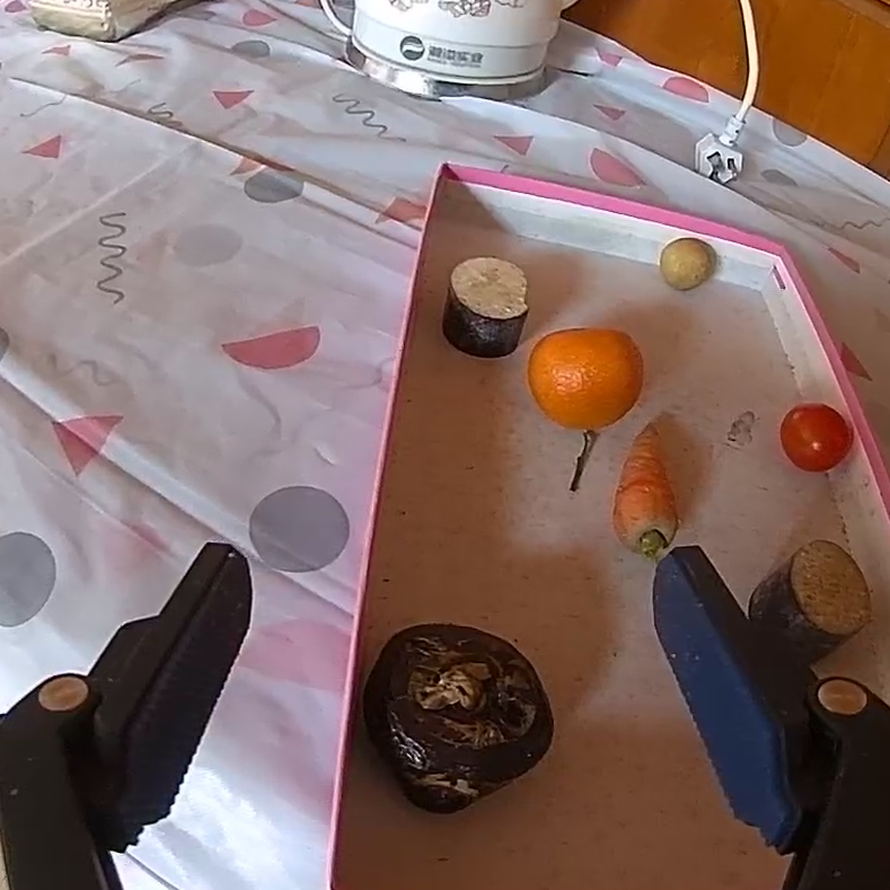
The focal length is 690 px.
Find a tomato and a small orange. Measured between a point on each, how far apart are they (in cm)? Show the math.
Tomato: pixel (816, 435), depth ≈ 24.8 cm
Small orange: pixel (583, 373), depth ≈ 23.1 cm
Gap across the image ≈ 10.4 cm
Depth gap = 24.8 - 23.1 = 1.7 cm
Straight-line distance = √(gap across the image² + depth gap²) = √(10.4² + 1.7²) = 10.5 cm
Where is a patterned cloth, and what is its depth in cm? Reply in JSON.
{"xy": [33, 318], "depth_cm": 24.6}
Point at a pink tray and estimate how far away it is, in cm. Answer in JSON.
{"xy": [622, 827], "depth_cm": 15.5}
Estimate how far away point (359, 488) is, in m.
0.22
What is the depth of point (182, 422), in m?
0.23
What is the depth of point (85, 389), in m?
0.23
